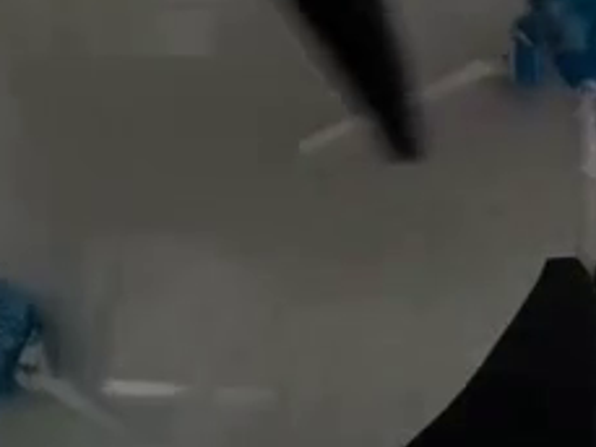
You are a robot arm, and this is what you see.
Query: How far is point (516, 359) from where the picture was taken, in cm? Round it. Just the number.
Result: 7
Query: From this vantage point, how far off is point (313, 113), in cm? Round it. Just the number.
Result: 19
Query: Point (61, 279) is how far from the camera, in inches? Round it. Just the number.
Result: 7
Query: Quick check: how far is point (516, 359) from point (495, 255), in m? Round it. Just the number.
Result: 0.11
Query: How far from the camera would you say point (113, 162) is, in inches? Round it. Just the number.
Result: 8
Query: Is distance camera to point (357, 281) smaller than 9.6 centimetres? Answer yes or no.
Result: no
